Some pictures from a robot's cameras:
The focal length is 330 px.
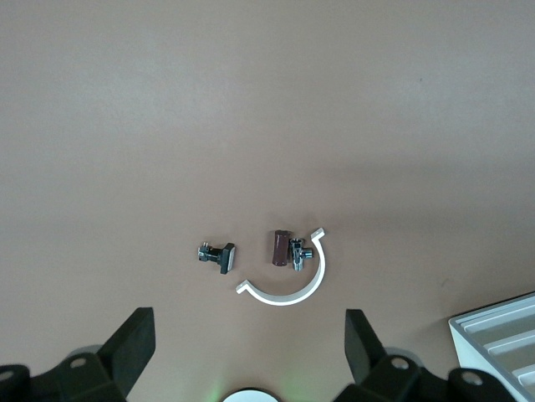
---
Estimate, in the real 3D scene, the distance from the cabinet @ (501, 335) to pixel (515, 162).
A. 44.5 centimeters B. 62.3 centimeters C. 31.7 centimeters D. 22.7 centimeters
C
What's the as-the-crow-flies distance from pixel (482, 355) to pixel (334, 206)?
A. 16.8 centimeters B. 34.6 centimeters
B
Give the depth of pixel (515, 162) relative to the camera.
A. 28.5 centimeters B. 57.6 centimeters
B
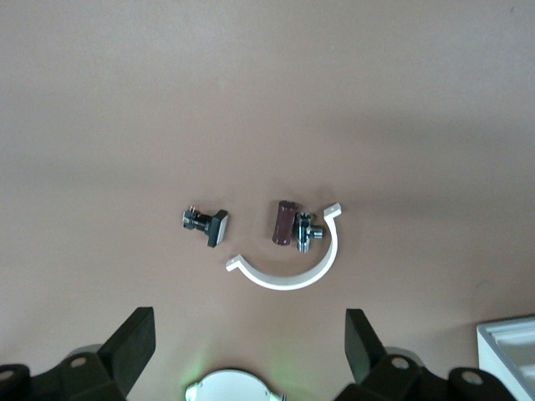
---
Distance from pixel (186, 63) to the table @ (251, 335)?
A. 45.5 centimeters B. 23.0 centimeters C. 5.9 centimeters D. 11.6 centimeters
A
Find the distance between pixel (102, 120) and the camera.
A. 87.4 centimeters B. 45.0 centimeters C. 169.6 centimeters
B
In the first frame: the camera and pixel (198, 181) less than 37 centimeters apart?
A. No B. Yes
A
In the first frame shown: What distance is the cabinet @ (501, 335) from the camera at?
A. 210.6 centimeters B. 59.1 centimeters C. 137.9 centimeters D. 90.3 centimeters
B
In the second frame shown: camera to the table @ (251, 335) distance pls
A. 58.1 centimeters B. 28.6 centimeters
A
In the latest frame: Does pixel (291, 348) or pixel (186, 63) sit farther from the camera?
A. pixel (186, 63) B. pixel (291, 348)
B
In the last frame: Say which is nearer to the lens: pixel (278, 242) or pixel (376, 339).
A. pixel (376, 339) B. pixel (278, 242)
A
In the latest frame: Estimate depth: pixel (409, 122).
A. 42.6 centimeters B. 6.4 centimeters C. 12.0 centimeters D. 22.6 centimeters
A
